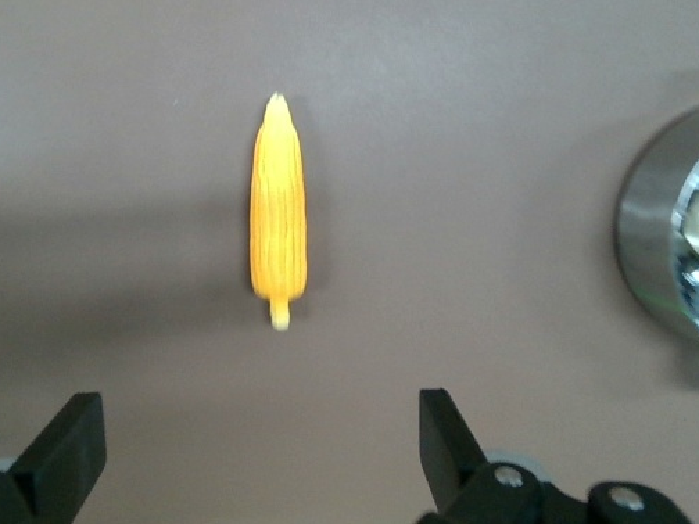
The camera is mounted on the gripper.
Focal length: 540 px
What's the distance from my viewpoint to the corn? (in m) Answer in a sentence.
The image puts the corn at a depth of 0.463 m.
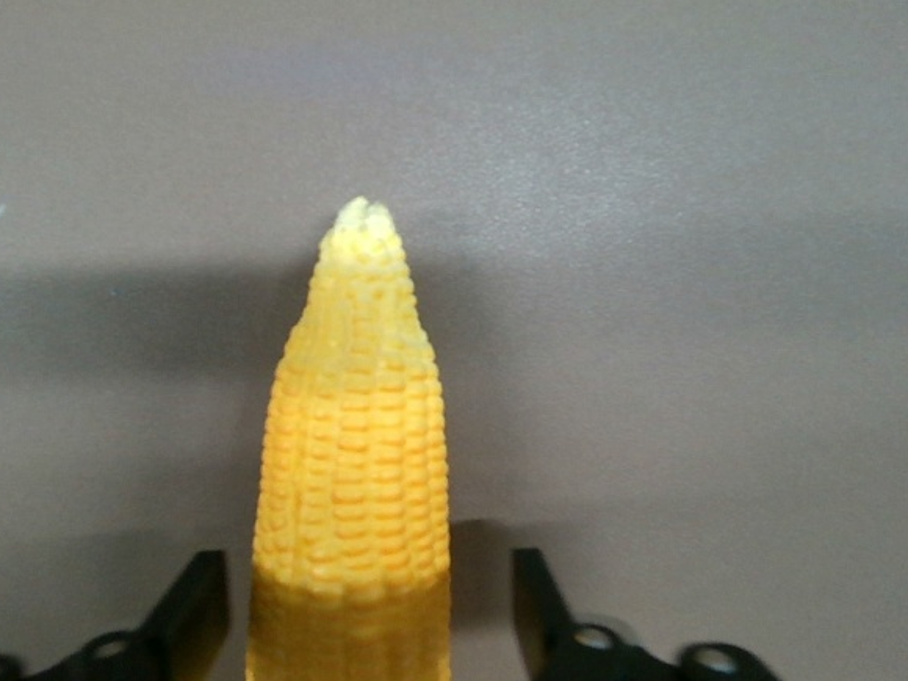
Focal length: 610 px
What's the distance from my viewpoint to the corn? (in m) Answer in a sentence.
The image puts the corn at a depth of 0.125 m.
